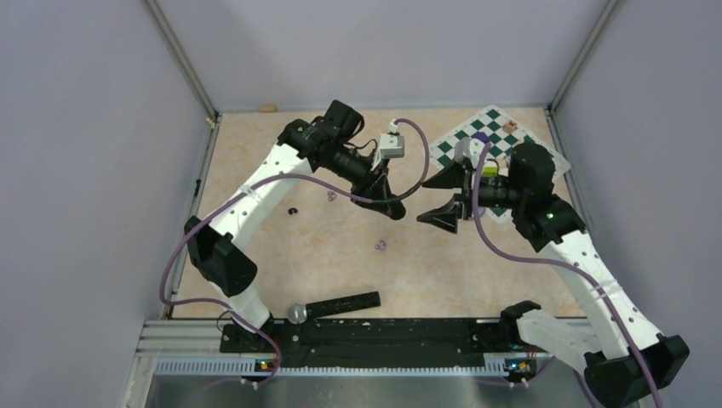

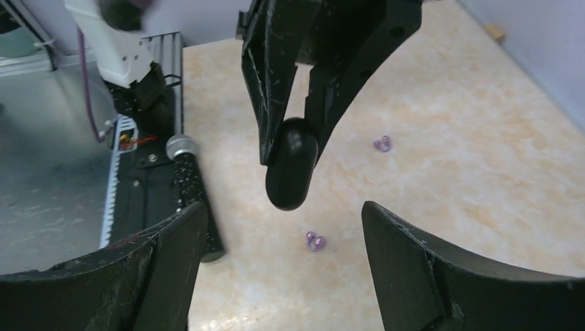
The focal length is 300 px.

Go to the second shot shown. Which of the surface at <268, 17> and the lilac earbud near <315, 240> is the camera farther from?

The lilac earbud near <315, 240>

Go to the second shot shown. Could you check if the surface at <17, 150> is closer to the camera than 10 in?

No

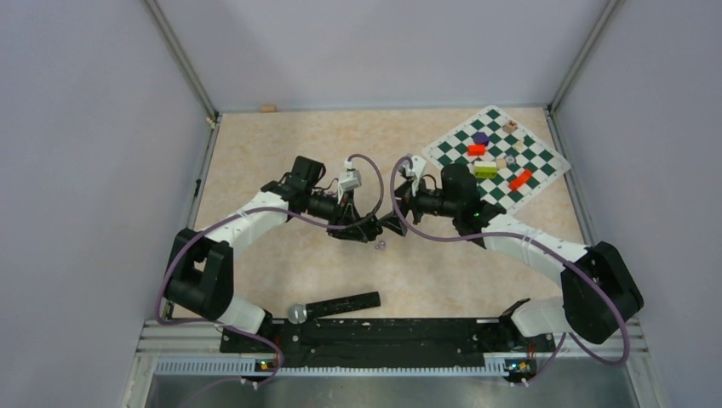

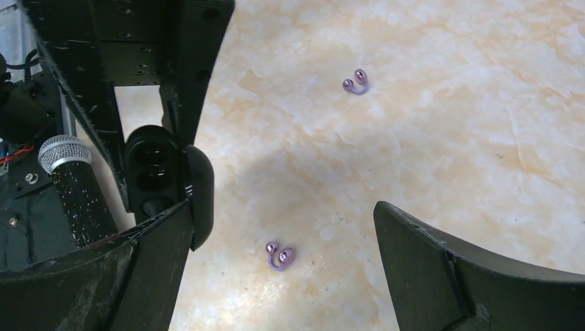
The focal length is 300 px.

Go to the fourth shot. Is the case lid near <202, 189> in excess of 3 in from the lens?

Yes

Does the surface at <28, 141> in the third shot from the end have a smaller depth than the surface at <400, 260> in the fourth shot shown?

No

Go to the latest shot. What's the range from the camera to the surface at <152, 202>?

6.6 in

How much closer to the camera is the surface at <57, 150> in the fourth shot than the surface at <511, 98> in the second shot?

9.6 in

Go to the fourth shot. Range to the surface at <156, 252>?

4.1 in

